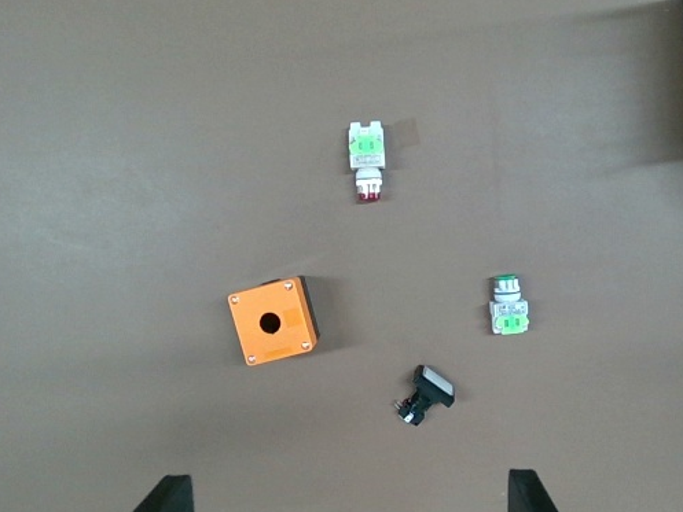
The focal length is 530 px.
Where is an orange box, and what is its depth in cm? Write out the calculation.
Position in the image: (275, 321)
Endpoints: (236, 331), (312, 311)
Size in the image = sqrt((312 - 236)^2 + (331 - 311)^2) = 79 px
Real size: about 7.9 cm
Distance from the camera = focal length * real size / size in the image = 530 * 7.9 / 79 = 53.0 cm
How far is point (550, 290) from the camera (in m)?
0.601
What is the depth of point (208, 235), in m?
0.597
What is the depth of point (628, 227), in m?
0.594
